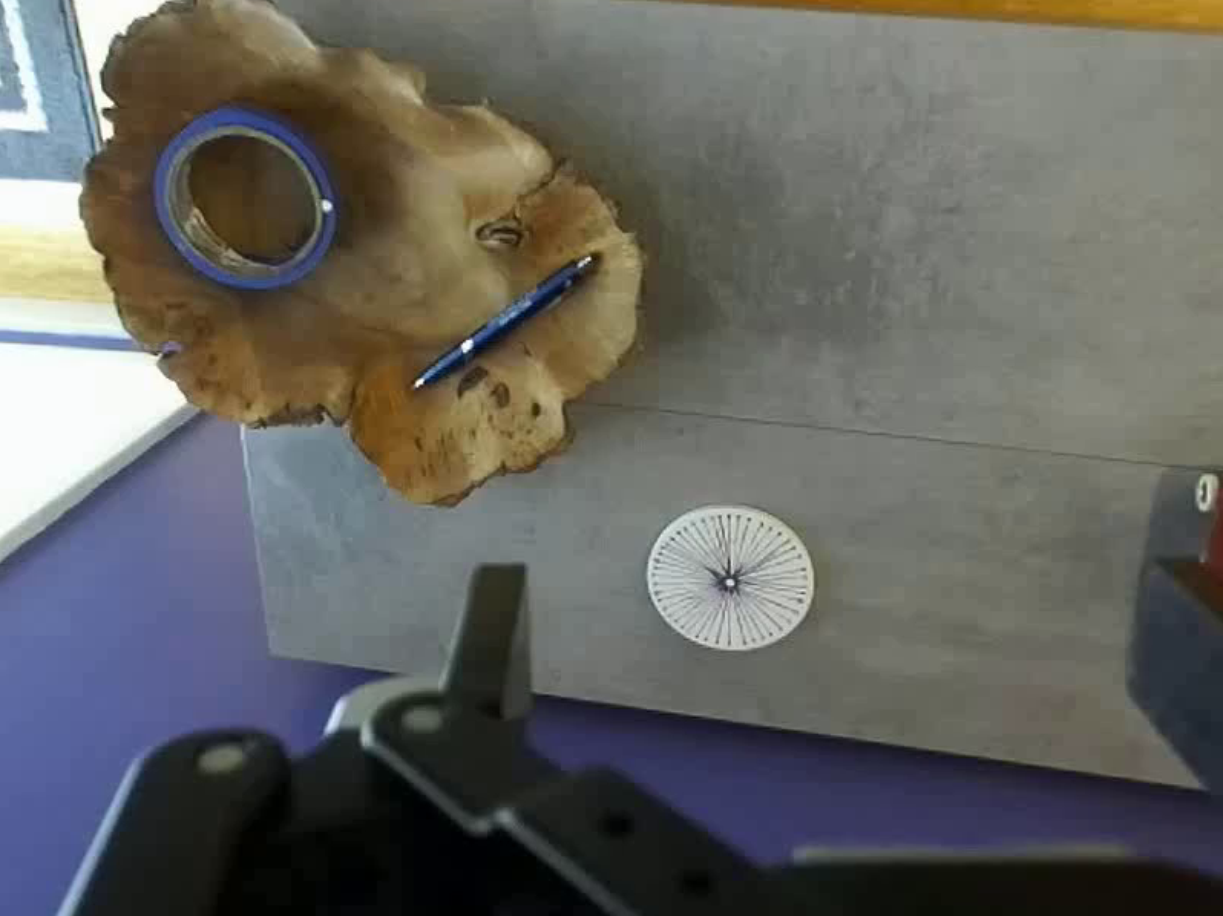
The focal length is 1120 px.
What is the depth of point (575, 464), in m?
0.694
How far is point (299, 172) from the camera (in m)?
0.625
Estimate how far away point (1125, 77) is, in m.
0.542
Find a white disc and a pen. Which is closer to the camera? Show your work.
White disc: pixel (728, 570), depth ≈ 70.1 cm
Pen: pixel (558, 282), depth ≈ 60.4 cm
Comparison: 60.4 < 70.1
Closer to the camera: pen
